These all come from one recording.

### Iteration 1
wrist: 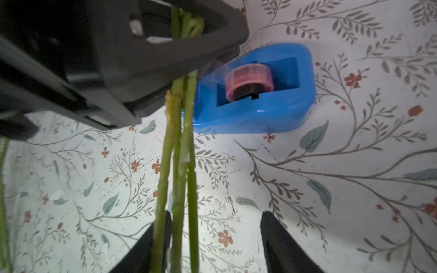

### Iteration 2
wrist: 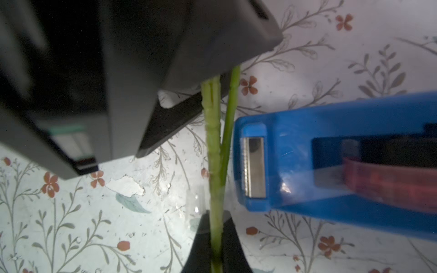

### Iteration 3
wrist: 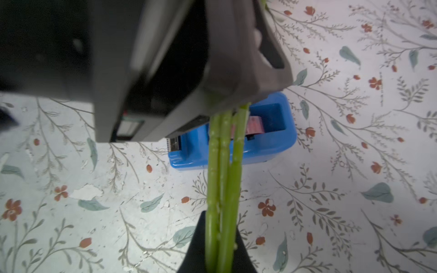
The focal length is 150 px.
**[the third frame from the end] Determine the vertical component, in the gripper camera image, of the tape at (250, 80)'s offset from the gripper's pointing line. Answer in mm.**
Go 71 millimetres up.


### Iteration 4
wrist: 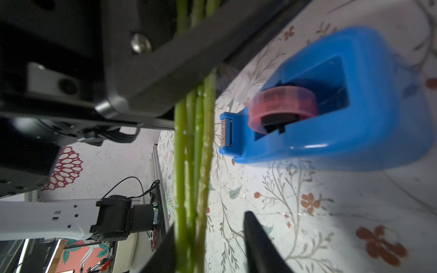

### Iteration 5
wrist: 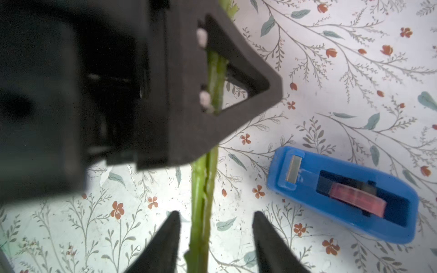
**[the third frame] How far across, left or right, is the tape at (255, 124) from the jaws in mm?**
That's 31 millimetres right.

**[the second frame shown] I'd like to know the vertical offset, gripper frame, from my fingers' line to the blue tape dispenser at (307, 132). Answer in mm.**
Move 54 millimetres up.

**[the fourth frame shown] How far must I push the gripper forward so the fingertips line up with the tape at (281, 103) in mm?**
Approximately 13 millimetres.

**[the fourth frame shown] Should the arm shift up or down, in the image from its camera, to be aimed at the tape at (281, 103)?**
The answer is up.

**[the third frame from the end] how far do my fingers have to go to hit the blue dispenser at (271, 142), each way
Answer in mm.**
44 millimetres right, 27 millimetres up and 47 millimetres forward, relative to the hand.

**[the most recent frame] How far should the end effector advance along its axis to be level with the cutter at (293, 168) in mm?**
Roughly 59 millimetres.

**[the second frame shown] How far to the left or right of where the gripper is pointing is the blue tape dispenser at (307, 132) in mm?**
For the blue tape dispenser at (307, 132): 45 millimetres right.

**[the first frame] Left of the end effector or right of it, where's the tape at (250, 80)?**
That's right.

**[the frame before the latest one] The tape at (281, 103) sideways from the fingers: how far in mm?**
32 millimetres right, approximately.

